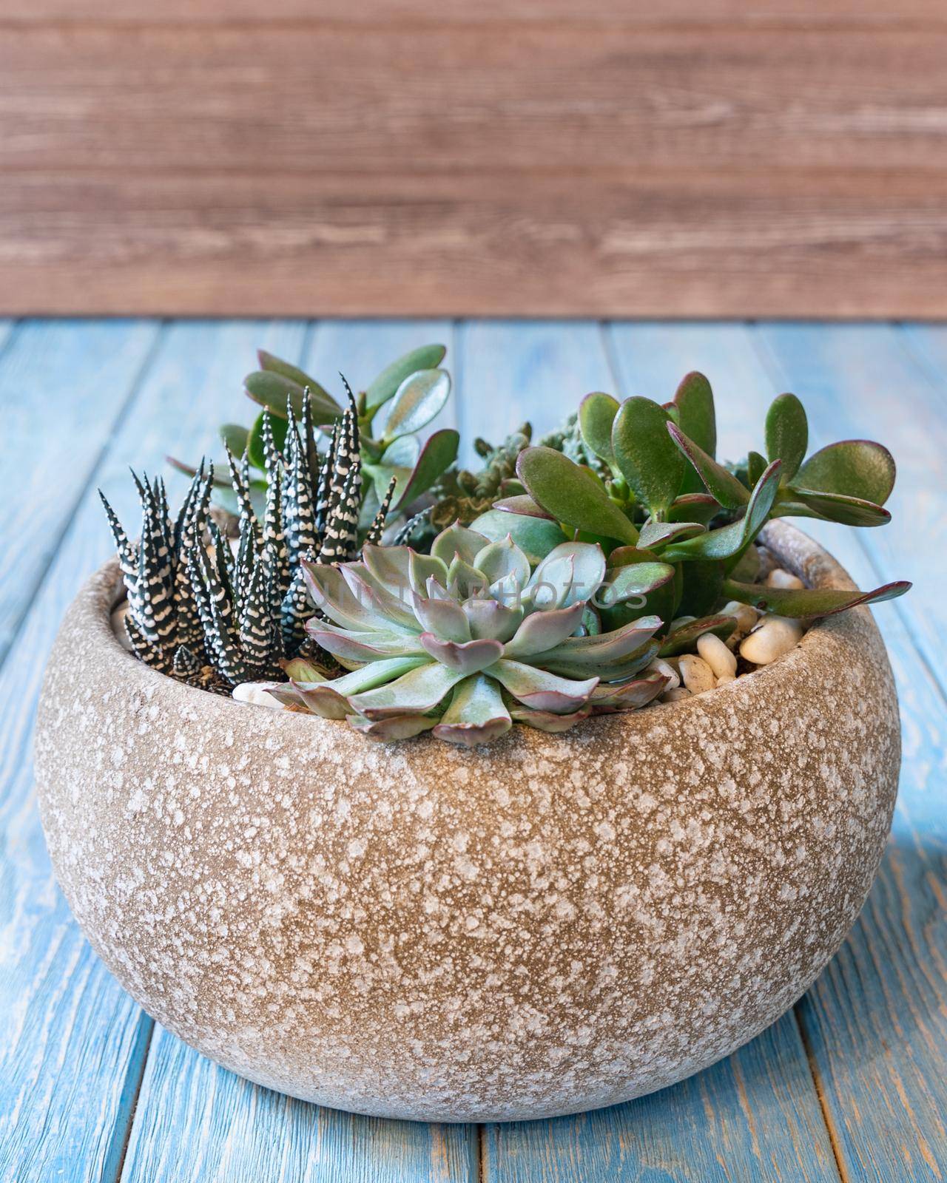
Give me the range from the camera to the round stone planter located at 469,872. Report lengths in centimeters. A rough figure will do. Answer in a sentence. The round stone planter located at 469,872 appears at a camera distance of 41 cm.
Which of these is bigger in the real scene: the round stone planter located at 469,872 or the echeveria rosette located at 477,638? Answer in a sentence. Out of the round stone planter located at 469,872 and the echeveria rosette located at 477,638, the one that is bigger in person is the round stone planter.
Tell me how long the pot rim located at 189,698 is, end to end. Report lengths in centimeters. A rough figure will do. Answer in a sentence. The longest measurement of the pot rim located at 189,698 is around 20 cm.
